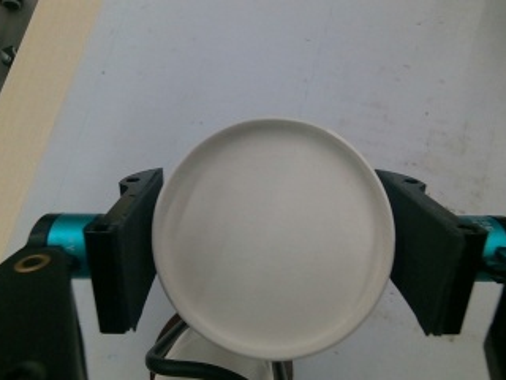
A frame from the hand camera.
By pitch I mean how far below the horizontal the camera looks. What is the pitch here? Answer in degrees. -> ~83 deg.
